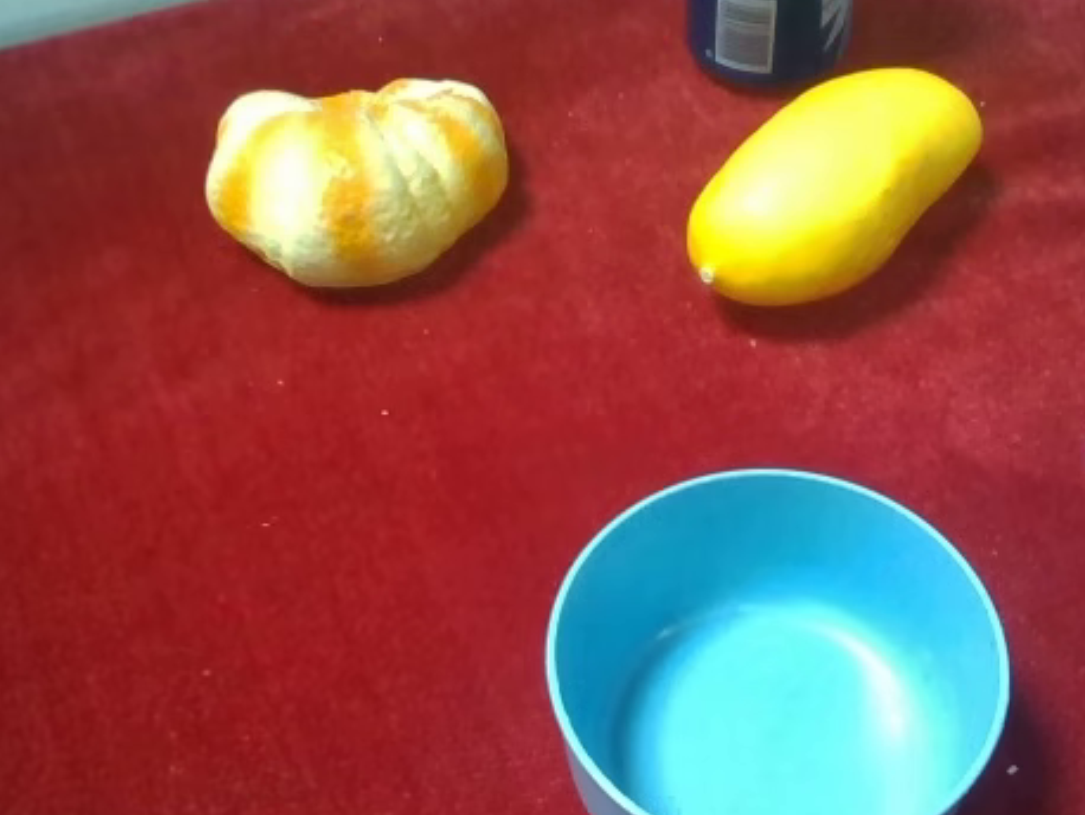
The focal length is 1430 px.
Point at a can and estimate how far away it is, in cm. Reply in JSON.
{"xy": [768, 20], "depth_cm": 52.8}
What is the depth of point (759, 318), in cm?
48.8
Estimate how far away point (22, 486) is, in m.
0.452
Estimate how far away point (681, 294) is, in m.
0.495
